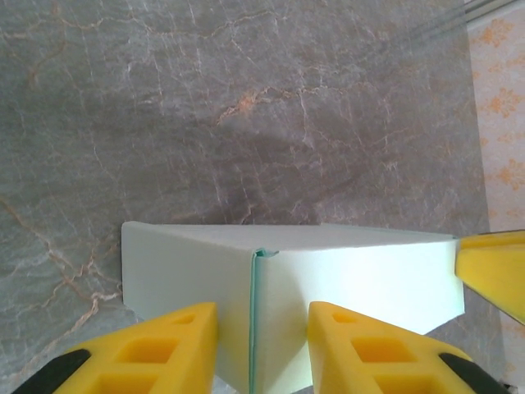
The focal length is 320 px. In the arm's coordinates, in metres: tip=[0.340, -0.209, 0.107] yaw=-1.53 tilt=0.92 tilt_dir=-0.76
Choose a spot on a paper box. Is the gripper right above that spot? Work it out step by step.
Paper box: at (263, 272)
Spot straight below the gripper: (262, 317)
Gap right in the image ≈ -0.006 m
Gap up in the image ≈ 0.013 m
Image right, in the arm's axes = (cos(yaw), sin(yaw)) = (cos(-1.53), sin(-1.53)) = (0.041, -0.999)
Image up, in the arm's axes = (-sin(yaw), cos(yaw)) = (0.999, 0.041)
Move = gap right × image right + gap up × image up = -0.006 × (0.041, -0.999) + 0.013 × (0.999, 0.041) = (0.013, 0.007) m
Goal = tip + move = (0.340, -0.209) + (0.013, 0.007) = (0.353, -0.202) m
Distance to move = √(0.013² + 0.007²) = 0.015 m
Lined up (within 0.02 m)? 0.015 < 0.02, so yes
